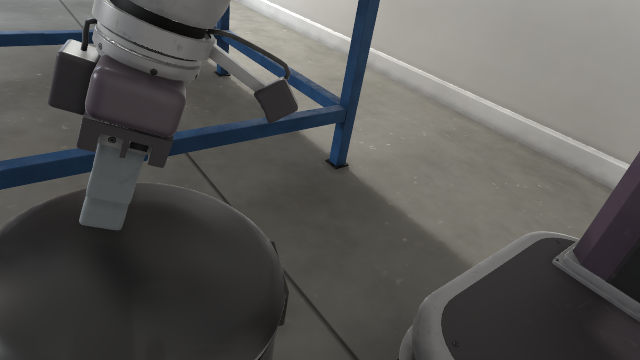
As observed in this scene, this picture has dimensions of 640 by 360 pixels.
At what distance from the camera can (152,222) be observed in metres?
0.342

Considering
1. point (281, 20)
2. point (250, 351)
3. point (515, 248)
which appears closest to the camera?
point (250, 351)

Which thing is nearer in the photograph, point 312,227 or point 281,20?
point 312,227

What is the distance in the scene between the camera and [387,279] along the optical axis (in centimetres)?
88.5

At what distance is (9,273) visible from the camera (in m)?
0.277

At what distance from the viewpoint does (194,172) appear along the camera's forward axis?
1.120 meters

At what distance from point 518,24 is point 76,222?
5.541ft

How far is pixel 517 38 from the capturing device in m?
1.561

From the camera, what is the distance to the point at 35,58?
1.628m

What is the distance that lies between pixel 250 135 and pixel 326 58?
139.2 centimetres

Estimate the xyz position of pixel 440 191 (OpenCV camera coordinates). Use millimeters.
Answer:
(374, 36, 1229)

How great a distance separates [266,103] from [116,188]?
123mm

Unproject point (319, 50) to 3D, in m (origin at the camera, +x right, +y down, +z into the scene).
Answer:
(-0.003, -0.767, 2.349)

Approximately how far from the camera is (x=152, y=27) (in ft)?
0.705

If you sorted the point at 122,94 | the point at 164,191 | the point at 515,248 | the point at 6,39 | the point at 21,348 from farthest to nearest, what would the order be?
the point at 6,39 → the point at 515,248 → the point at 164,191 → the point at 21,348 → the point at 122,94

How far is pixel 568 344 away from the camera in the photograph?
0.499m

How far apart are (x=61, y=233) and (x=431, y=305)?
428 mm

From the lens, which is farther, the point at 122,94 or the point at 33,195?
the point at 33,195

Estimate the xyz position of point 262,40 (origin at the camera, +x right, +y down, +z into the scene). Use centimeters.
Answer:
(-34.1, -82.6, 234.8)

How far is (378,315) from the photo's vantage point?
2.622 ft

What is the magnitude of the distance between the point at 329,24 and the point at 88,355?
2.409 m

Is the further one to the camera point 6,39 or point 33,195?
point 6,39

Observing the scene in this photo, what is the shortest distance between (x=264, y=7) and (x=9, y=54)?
1.709m
